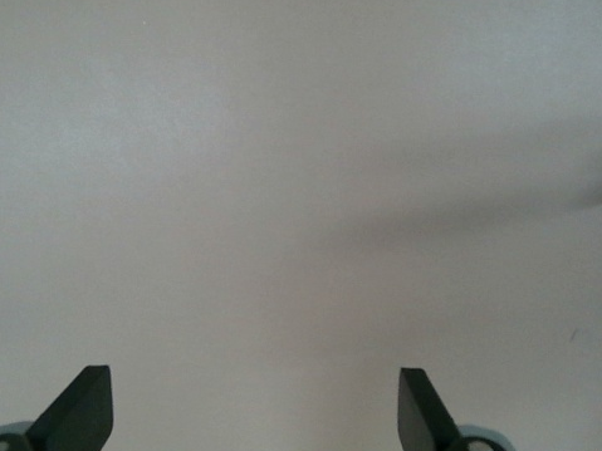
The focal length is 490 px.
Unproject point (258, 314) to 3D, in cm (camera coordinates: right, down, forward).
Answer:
(-5.7, 11.6, 64.0)

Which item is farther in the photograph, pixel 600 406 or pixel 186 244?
pixel 600 406

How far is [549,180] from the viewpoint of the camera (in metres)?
0.62

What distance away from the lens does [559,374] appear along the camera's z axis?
670mm

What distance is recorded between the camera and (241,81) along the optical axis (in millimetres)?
582

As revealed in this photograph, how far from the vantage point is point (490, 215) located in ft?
2.05

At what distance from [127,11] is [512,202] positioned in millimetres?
527

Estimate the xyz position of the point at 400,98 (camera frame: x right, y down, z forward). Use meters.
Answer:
(0.120, -0.155, 0.593)

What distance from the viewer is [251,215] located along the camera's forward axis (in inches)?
24.18

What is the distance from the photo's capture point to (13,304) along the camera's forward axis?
2.058 feet

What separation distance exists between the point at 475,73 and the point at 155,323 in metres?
0.51

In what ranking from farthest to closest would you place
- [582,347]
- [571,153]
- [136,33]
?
[582,347]
[571,153]
[136,33]

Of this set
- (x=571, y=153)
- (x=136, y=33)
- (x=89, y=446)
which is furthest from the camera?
(x=571, y=153)

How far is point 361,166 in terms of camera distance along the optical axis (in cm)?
60.7

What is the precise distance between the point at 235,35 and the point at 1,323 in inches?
18.97

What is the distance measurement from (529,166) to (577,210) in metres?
0.09

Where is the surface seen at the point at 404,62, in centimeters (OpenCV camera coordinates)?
(12.4, -19.7, 58.5)

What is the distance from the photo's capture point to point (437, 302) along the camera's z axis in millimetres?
645

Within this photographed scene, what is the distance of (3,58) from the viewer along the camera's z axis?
56.7 centimetres

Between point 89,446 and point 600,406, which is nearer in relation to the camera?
point 89,446

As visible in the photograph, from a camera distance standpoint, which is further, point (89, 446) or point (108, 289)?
point (108, 289)

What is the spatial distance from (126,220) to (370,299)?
1.081 feet

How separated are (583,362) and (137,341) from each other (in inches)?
23.56
